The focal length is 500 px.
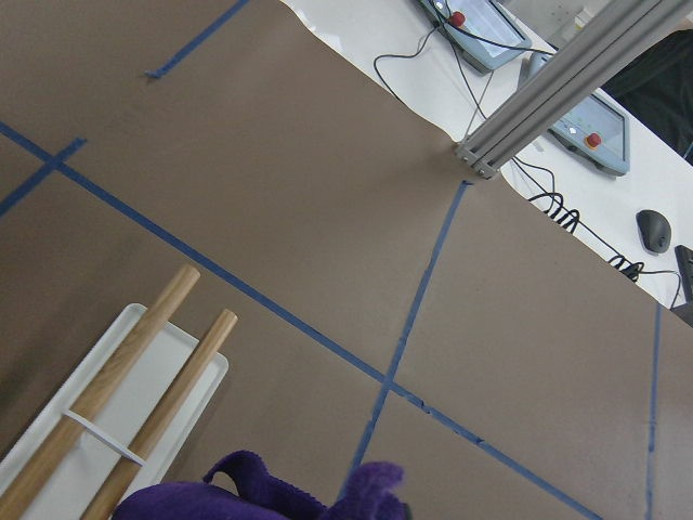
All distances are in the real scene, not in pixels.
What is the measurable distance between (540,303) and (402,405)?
0.942 feet

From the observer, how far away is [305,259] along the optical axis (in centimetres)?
56.6

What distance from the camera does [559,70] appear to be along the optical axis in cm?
60.1

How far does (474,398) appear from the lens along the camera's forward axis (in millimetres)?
592

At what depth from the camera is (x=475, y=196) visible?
2.436ft

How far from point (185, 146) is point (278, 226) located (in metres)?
0.135

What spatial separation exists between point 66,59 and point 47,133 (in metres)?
0.100

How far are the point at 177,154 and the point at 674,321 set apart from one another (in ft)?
2.683

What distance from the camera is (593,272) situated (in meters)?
0.797

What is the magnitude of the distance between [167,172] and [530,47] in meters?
0.970

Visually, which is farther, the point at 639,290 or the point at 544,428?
the point at 639,290

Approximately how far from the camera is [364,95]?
723 mm

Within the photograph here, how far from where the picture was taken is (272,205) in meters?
0.576

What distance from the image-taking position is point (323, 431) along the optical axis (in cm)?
49.4

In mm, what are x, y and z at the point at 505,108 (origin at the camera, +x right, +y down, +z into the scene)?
(209, -203, 665)

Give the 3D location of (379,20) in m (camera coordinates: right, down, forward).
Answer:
(0.064, -0.480, 0.994)

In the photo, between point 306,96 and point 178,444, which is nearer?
point 178,444

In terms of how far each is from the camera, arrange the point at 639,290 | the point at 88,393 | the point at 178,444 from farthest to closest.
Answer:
the point at 639,290
the point at 178,444
the point at 88,393

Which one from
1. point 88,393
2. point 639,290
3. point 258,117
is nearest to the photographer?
point 88,393

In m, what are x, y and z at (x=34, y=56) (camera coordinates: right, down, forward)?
(-0.324, -0.214, 0.519)

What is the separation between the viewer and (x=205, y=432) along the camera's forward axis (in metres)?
0.446

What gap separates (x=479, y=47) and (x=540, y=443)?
0.814 m
